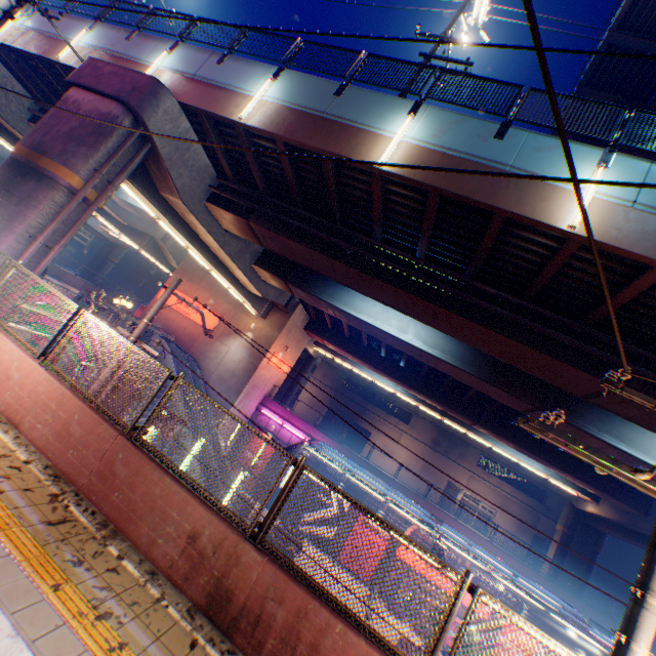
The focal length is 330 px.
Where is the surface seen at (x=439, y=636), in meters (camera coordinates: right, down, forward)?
(1.26, 3.49, 3.72)

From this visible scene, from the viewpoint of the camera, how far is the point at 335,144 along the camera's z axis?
9648 millimetres

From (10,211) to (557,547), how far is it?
43060 millimetres

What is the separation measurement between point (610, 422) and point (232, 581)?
16159mm

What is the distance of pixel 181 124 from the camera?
39.2 feet

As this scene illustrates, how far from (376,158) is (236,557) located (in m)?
9.55

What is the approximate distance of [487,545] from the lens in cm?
2278

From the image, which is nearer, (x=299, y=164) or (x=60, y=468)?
(x=60, y=468)

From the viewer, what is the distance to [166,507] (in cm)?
476

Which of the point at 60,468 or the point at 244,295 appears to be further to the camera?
the point at 244,295

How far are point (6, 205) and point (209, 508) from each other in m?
11.9

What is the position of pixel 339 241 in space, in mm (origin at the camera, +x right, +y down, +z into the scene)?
(437, -3208, 12148)

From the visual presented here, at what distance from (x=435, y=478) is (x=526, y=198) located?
4269 centimetres

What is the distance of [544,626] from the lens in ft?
68.3

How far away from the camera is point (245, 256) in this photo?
18.5 metres

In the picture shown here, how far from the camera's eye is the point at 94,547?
168 inches

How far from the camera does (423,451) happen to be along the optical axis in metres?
44.2

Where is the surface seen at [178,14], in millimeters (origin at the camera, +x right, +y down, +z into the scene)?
(-5975, -12545, 13141)

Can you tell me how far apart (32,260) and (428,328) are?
15.8m

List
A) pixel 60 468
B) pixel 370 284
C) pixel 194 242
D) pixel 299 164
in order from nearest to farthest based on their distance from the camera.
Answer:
pixel 60 468 → pixel 299 164 → pixel 370 284 → pixel 194 242

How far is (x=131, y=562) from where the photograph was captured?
440 centimetres

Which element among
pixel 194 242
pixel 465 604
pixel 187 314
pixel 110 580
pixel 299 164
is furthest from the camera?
pixel 187 314
